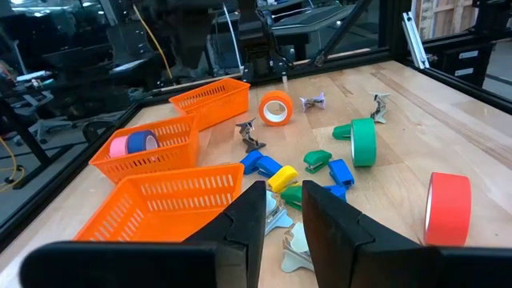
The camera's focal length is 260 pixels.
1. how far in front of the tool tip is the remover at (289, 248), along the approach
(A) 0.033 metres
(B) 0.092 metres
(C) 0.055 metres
B
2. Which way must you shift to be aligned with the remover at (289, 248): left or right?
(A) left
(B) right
B
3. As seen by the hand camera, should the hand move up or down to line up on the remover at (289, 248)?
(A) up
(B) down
B
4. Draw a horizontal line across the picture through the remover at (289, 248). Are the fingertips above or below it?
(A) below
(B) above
B
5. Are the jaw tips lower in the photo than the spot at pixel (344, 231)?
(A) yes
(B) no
B
